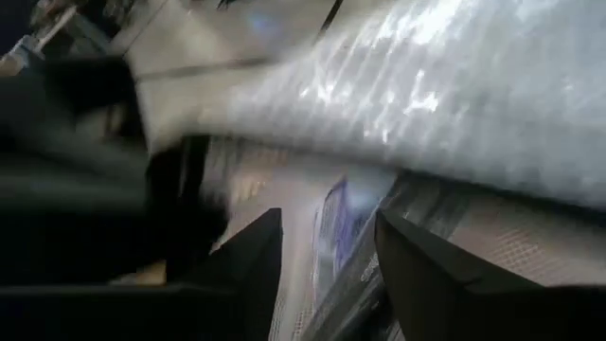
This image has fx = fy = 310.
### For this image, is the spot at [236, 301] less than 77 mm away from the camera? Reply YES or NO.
YES

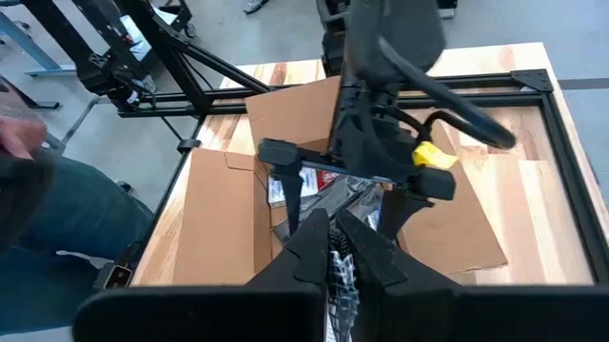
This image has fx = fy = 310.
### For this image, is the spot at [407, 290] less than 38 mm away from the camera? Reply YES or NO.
NO

